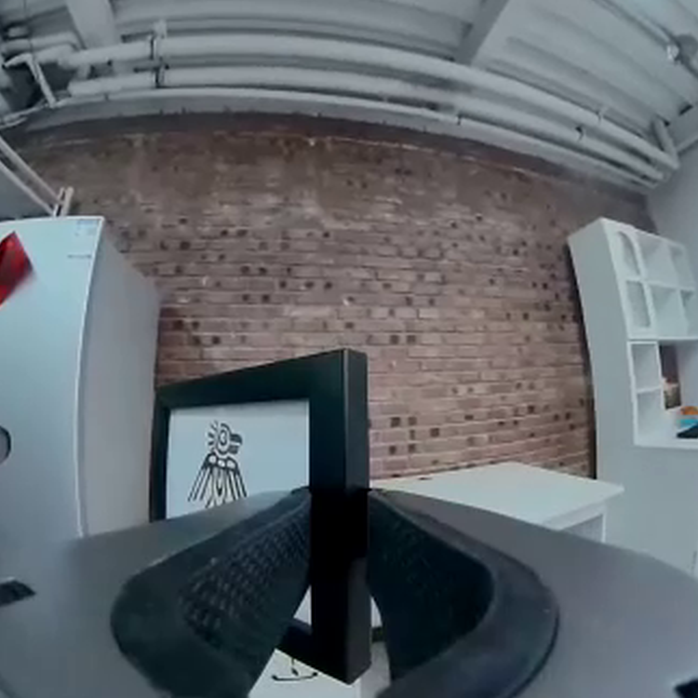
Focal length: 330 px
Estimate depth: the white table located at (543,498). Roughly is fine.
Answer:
About 843 millimetres.
